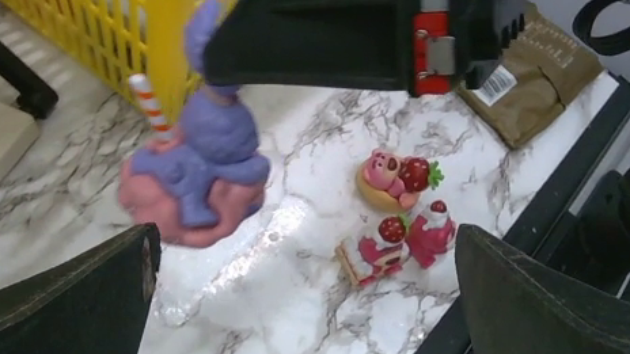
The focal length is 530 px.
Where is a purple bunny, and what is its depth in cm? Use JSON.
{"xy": [220, 132], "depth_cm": 20.8}
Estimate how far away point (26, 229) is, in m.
0.403
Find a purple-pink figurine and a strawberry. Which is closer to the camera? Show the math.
Purple-pink figurine: pixel (196, 185), depth ≈ 21.1 cm
Strawberry: pixel (420, 172), depth ≈ 46.5 cm
Depths: 21.1 < 46.5
Closer to the camera: purple-pink figurine
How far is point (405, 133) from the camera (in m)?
0.549
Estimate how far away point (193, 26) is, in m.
0.192
